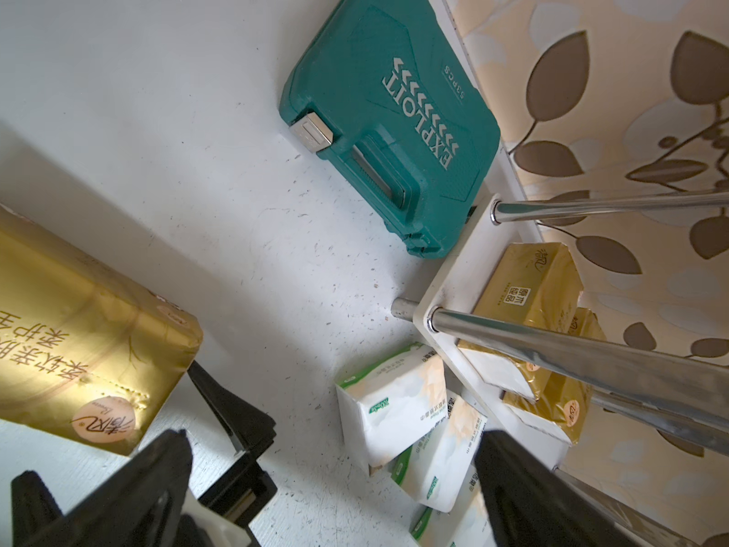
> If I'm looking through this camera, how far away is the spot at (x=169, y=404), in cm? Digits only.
25.1
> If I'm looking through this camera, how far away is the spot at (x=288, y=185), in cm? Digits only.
30.1
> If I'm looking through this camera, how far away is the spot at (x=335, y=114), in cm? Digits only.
26.5
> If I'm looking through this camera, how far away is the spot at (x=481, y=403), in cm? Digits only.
44.0
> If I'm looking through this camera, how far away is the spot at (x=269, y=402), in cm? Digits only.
30.9
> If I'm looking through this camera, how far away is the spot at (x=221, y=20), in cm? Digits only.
25.1
